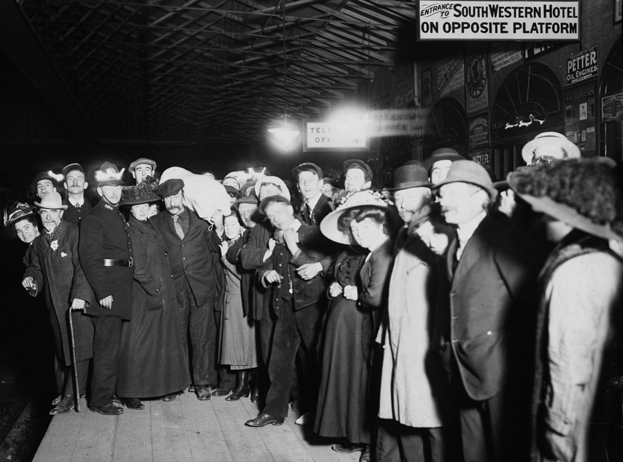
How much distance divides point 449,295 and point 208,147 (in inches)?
888

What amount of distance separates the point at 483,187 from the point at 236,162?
2216 cm

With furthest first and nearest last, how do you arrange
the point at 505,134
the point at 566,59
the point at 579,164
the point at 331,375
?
1. the point at 505,134
2. the point at 566,59
3. the point at 331,375
4. the point at 579,164

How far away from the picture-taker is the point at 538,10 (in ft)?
18.6

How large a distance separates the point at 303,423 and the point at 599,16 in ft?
17.4

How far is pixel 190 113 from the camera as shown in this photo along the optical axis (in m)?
19.8

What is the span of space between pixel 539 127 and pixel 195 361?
532cm

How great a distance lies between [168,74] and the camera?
14414mm

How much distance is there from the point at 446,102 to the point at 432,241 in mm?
8339

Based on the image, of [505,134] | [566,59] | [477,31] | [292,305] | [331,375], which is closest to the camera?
[331,375]

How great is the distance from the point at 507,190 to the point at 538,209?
1.20 m

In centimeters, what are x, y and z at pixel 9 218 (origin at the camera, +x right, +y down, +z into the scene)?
(-268, -11, 543)

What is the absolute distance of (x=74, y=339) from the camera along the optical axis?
4.96 metres

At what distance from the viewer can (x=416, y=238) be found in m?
3.23

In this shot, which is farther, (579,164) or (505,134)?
(505,134)

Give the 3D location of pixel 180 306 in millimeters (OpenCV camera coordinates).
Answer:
(-1135, 659, 5316)

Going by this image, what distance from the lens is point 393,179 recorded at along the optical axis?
3.84m

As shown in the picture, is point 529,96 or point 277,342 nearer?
point 277,342

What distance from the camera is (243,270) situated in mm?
5211

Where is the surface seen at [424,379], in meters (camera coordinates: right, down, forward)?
(0.57, 0.75, 3.08)

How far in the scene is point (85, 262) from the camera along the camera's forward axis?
4828mm

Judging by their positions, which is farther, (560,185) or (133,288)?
(133,288)

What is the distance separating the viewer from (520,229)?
2910mm
